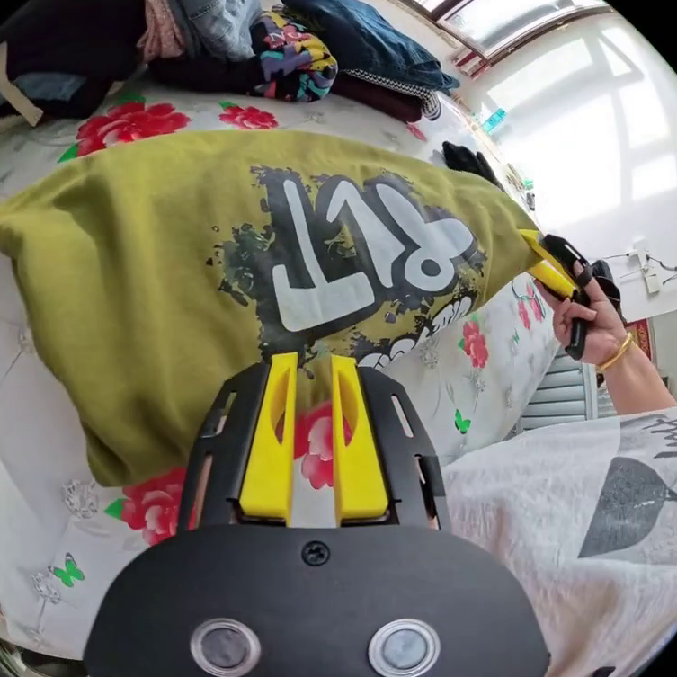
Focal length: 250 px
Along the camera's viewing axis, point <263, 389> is 95 mm out.
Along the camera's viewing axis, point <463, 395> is 321 mm out.
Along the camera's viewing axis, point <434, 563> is 40 mm out.
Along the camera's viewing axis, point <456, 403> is 307 mm out.
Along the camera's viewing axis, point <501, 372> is 405 mm out.
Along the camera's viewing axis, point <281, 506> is 56 mm out.
